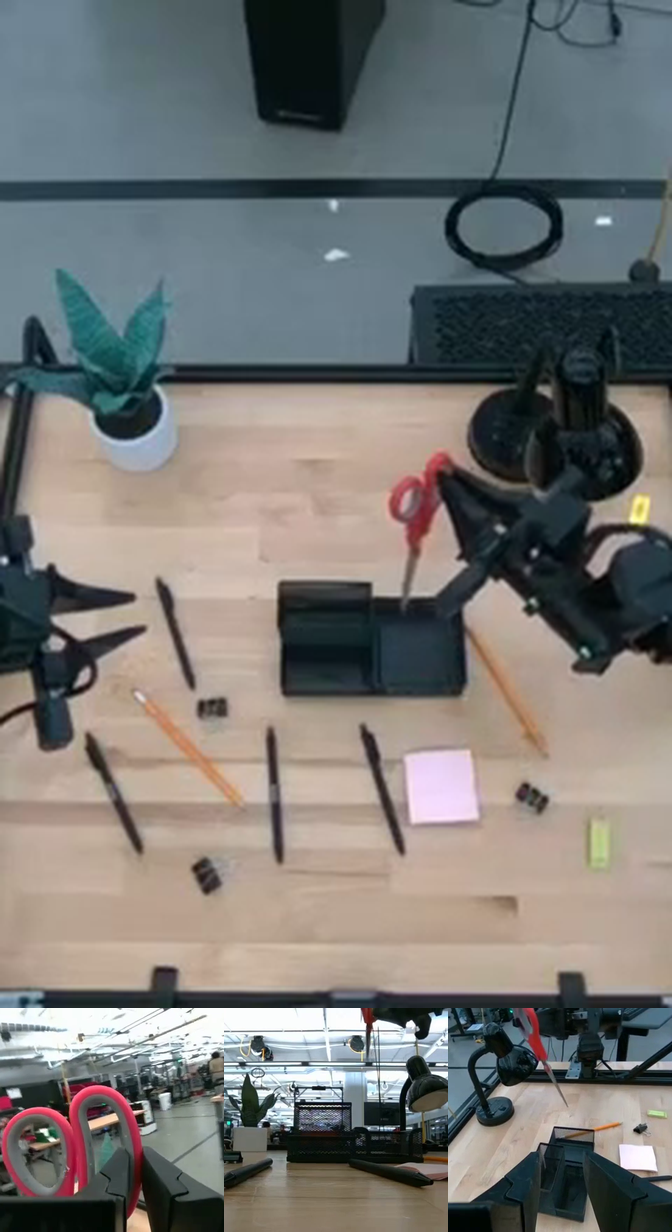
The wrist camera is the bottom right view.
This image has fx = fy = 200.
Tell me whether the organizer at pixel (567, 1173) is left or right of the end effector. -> right
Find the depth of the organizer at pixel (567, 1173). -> Close to 45.2 centimeters.
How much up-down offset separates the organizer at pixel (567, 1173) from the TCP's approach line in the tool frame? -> 20.6 centimeters down in the wrist view.
